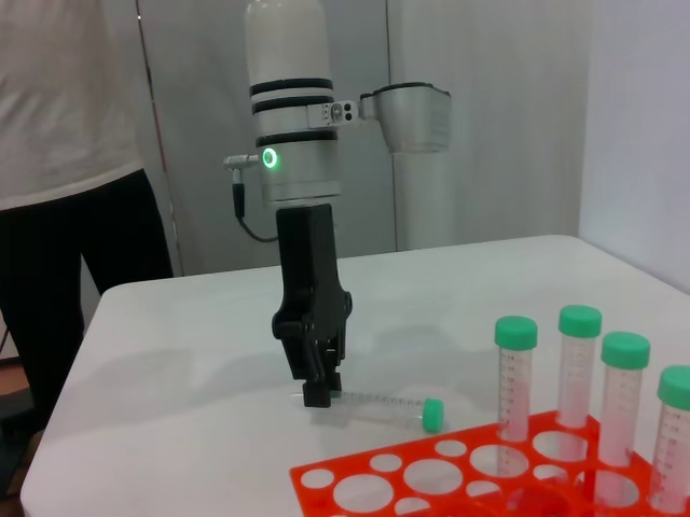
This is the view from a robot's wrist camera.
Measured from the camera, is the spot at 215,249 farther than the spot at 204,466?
Yes.

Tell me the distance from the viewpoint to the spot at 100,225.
1.243 meters.

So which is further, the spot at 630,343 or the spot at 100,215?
The spot at 100,215.

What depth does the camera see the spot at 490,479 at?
0.363 meters.

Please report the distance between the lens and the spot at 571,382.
0.377 meters.

